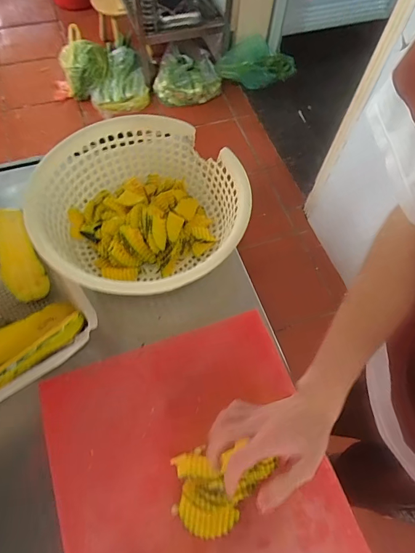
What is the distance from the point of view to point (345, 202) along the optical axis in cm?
145.8

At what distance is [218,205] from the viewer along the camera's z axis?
66.7cm

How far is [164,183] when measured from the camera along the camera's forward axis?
69.2cm

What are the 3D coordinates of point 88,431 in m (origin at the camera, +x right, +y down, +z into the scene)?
(-0.165, 0.215, 0.482)

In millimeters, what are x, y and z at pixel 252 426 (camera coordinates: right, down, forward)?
(52, 171, 398)

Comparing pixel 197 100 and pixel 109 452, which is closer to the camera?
pixel 109 452

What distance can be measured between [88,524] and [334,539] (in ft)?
1.008

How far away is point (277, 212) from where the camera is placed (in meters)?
1.822

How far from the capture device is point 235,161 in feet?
1.892

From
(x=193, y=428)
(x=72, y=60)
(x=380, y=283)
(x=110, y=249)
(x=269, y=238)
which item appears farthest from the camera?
(x=72, y=60)

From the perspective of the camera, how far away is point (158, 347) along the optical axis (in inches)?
21.43

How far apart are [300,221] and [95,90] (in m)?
1.539

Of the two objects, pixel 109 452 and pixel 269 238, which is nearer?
pixel 109 452

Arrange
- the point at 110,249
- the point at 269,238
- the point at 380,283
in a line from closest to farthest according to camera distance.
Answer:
the point at 380,283, the point at 110,249, the point at 269,238

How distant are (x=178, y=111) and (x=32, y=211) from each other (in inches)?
80.22

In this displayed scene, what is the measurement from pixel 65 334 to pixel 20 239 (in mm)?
177

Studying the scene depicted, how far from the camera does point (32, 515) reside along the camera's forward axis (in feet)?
1.637

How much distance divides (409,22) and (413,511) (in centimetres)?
116.8

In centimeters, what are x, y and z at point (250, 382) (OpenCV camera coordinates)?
(6.4, 16.0, 52.5)

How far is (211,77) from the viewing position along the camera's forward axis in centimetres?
226.0

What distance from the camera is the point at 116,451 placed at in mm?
477

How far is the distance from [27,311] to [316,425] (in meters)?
0.484

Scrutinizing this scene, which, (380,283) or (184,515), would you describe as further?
(184,515)
